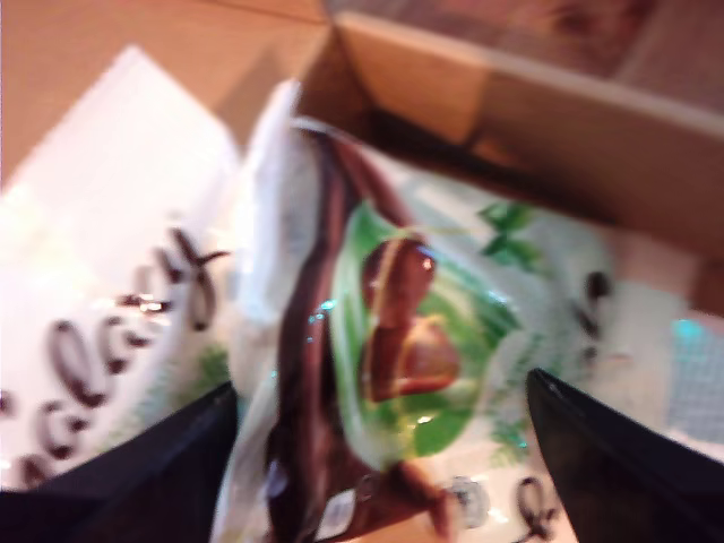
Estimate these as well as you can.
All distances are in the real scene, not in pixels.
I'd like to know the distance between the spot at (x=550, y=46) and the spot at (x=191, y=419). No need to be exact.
197 mm
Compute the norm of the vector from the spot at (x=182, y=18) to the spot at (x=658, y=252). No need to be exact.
231 mm
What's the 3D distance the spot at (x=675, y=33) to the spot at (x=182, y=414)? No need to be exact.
225 mm
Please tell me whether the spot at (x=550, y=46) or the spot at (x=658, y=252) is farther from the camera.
The spot at (x=550, y=46)
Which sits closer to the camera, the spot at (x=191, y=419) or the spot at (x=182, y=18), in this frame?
The spot at (x=191, y=419)
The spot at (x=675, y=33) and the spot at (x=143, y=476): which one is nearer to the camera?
The spot at (x=143, y=476)
